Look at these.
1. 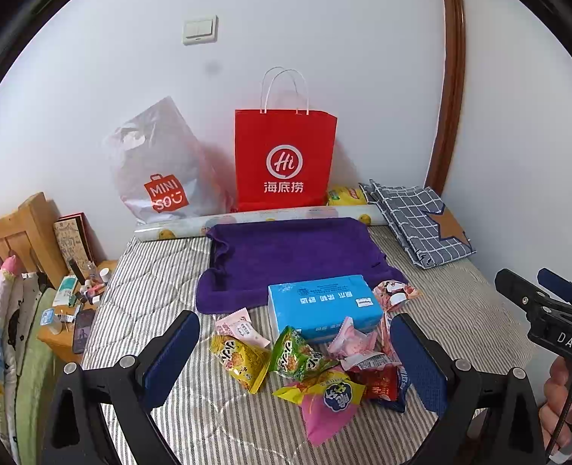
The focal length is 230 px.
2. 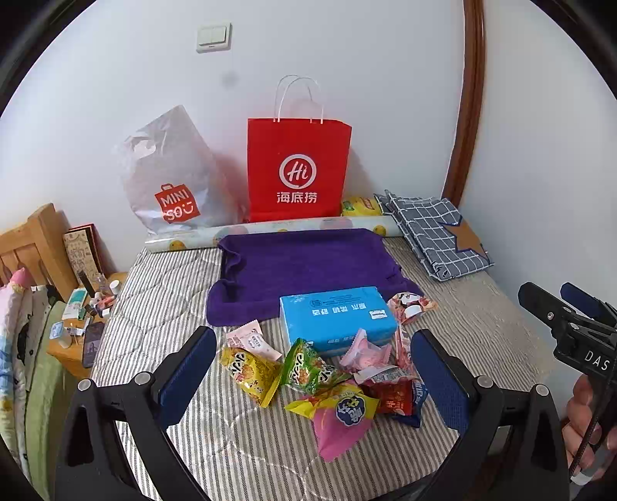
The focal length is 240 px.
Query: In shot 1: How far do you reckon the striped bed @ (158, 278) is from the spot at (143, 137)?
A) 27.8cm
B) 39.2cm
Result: A
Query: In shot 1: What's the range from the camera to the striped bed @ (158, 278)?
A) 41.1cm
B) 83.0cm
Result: A
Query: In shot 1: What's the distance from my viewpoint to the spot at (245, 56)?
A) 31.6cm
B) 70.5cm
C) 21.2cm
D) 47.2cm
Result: D
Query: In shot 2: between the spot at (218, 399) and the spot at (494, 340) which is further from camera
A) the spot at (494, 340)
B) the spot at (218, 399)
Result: A
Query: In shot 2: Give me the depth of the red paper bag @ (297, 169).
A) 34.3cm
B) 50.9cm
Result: B
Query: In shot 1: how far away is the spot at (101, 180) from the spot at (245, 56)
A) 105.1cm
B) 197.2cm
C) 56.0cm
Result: C
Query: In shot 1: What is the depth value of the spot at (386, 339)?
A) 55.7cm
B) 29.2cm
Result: B
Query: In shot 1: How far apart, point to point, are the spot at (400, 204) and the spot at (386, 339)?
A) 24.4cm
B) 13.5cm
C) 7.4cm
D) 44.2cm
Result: D
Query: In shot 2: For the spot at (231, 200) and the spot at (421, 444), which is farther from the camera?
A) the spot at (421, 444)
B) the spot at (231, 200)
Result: B
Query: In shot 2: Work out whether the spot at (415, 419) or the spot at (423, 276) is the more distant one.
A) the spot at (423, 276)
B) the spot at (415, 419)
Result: A
